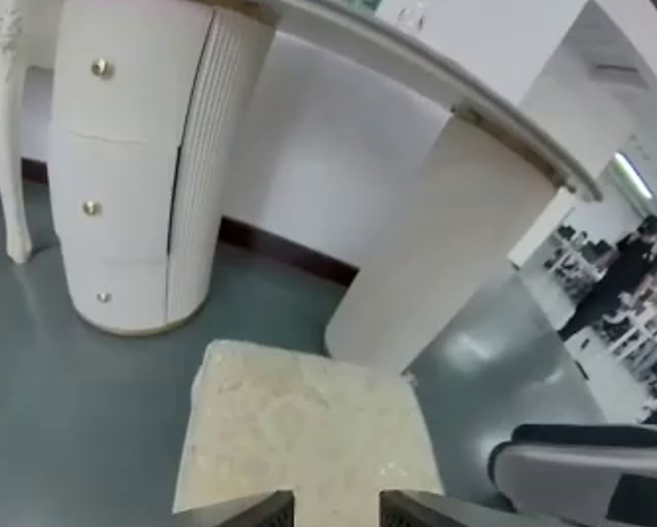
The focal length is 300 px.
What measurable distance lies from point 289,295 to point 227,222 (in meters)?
0.367

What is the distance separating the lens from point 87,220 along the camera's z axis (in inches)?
18.42

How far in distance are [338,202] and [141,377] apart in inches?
32.96

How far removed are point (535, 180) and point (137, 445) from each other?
957 millimetres

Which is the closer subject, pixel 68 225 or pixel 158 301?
pixel 68 225

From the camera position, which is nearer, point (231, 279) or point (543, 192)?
point (543, 192)

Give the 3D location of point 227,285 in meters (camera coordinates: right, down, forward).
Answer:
(-0.336, 0.064, 0.975)

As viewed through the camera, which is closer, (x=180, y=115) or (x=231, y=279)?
(x=180, y=115)

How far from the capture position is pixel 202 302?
0.844m

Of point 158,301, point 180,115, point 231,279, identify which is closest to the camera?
point 180,115

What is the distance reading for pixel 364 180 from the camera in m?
1.054

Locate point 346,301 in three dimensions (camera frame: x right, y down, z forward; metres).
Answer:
(0.052, 0.108, 0.867)

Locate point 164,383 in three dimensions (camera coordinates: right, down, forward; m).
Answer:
(-0.388, 0.264, 0.603)

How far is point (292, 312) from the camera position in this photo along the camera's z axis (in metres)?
0.998

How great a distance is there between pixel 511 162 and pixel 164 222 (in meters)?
0.670

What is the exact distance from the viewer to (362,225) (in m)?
1.141

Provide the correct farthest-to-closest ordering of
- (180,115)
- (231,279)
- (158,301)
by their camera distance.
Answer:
(231,279)
(158,301)
(180,115)

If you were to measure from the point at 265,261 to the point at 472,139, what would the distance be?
0.836m

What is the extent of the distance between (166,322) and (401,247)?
2.029 ft

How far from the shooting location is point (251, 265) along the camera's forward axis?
1.119m

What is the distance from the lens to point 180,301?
0.707 m

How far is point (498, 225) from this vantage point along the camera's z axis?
2.029 feet

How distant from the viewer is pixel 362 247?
118.5cm
